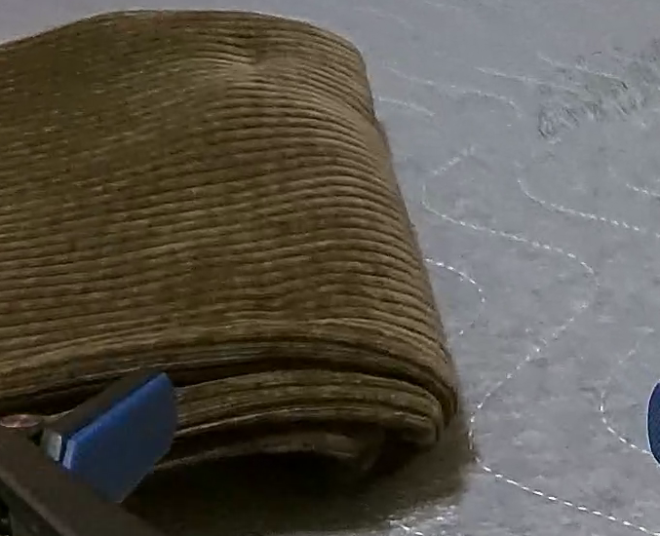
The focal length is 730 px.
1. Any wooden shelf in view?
No
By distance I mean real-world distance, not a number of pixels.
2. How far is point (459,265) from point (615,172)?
~11.1cm
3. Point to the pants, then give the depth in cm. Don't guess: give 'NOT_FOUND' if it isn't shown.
(109,237), 27.3cm
